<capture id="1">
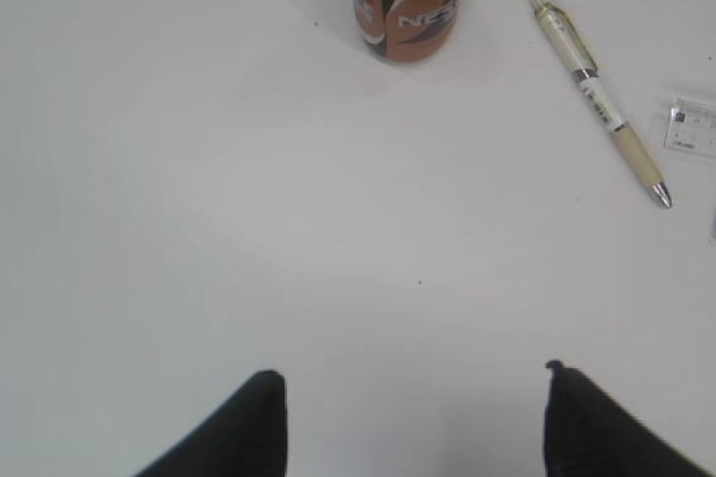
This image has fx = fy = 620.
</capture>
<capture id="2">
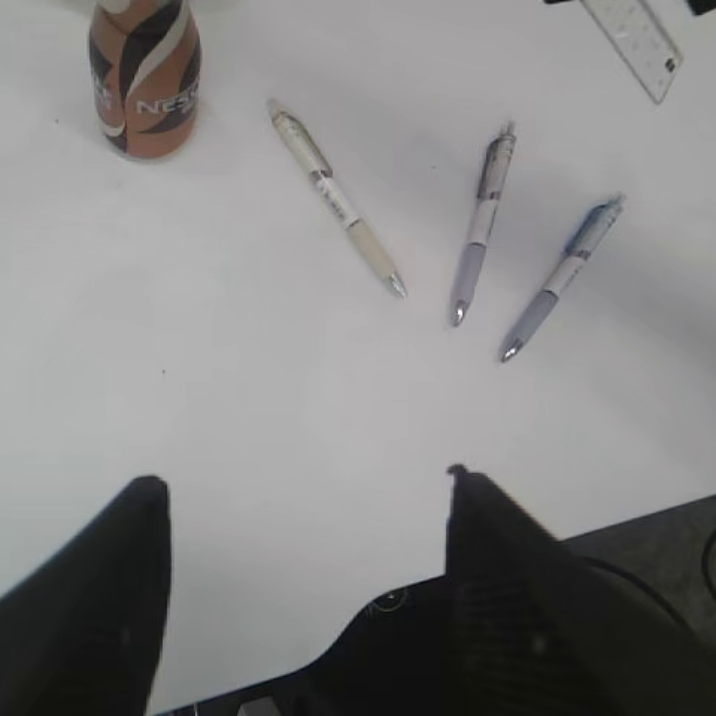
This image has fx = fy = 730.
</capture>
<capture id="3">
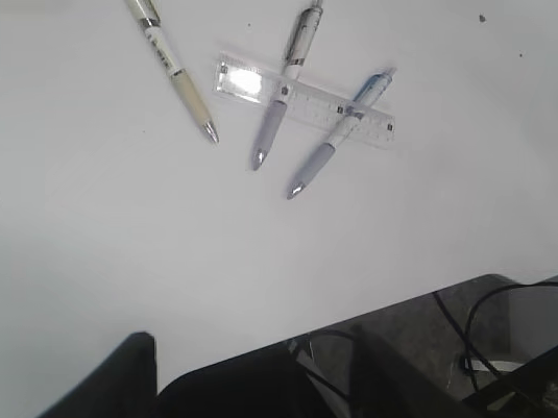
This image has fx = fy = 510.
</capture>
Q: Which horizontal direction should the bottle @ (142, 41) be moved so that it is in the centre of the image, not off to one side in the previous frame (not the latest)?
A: Right.
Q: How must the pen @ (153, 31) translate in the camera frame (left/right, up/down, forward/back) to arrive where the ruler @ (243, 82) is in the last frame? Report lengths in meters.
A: Right 0.061 m, down 0.024 m, forward 0.035 m.
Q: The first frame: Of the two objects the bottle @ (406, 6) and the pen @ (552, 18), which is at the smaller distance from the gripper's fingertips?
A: The bottle.
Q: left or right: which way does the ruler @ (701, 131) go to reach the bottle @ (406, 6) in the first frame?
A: Left.
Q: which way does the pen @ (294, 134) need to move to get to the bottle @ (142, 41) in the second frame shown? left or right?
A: Left.
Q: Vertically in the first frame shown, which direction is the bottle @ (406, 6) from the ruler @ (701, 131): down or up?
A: Up.
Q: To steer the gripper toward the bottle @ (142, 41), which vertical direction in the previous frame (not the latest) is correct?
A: Up.
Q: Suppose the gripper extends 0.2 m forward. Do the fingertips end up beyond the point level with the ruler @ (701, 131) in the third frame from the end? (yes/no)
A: No.
